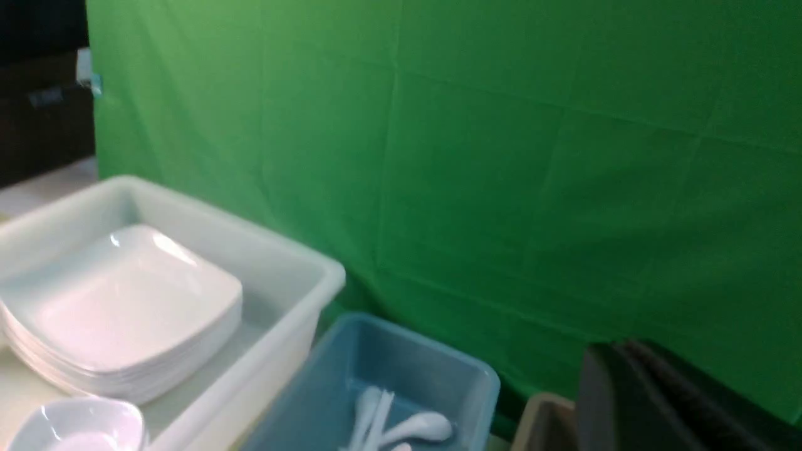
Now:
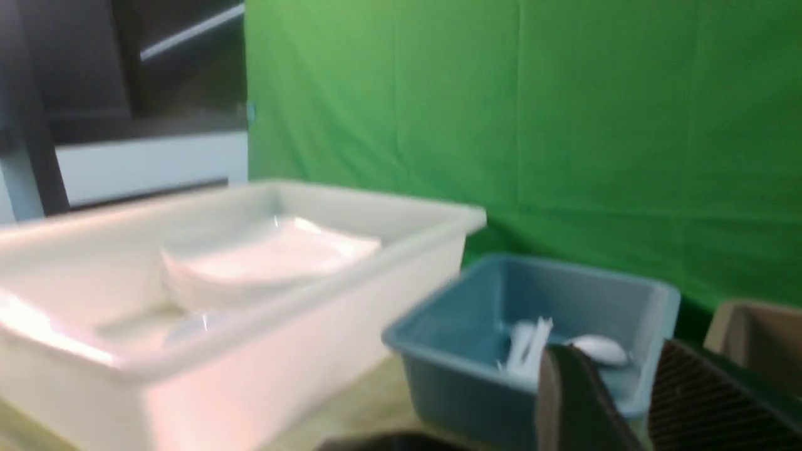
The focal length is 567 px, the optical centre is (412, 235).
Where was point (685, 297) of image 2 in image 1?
[503, 380]
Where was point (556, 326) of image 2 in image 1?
[398, 395]
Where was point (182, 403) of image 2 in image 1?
out of view
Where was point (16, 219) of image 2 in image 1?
out of view
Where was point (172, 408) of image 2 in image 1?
out of view
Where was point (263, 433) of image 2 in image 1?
out of view
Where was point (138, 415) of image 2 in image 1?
out of view
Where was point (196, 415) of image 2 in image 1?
out of view
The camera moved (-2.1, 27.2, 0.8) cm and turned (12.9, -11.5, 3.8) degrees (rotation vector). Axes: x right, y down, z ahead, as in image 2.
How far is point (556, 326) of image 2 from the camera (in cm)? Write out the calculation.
Match in image 1: (398, 395)
Lens distortion: small
With the camera's turn undone = (398, 395) rotated by (-12.9, 11.5, -3.8) degrees = (534, 546)
Disparity in y = 546 - 326 = 220 px
Pixels from centre = 546 - 235 = 311 px
Depth = (focal length * move down - pixels from centre * move ahead) / disparity = (567 * 27.2 - 311 * 0.8) / 220 = (15422.4 - 248.8) / 220 = 15173.6 / 220 = 69.0 cm
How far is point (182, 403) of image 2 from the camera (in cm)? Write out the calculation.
Match in image 1: out of view, so can't triangulate
Depth by eye ~ 39.3 cm
